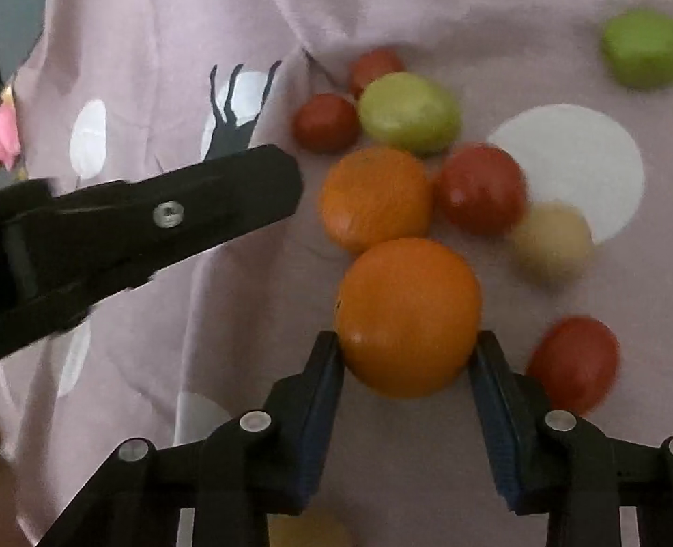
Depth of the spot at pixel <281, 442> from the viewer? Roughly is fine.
0.08 metres.

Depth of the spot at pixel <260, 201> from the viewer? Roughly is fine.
0.10 metres.

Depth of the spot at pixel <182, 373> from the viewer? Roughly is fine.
0.14 metres.

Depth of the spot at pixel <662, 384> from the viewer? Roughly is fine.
0.09 metres.

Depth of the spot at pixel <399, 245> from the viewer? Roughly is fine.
0.12 metres.

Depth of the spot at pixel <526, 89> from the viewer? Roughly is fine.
0.16 metres.

